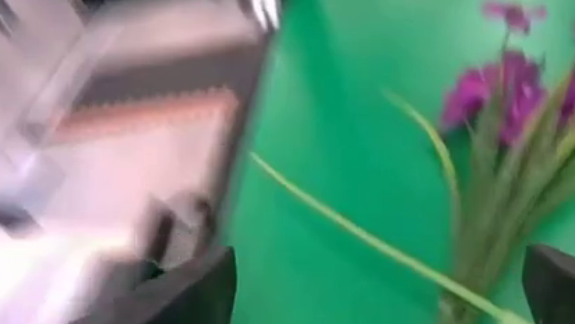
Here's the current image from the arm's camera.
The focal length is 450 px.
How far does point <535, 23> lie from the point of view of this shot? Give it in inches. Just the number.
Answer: 12.4
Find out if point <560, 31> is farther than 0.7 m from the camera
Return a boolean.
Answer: False
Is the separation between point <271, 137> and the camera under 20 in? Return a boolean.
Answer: True
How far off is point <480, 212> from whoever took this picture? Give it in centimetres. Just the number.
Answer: 20.5
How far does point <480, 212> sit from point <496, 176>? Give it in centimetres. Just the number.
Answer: 2.2
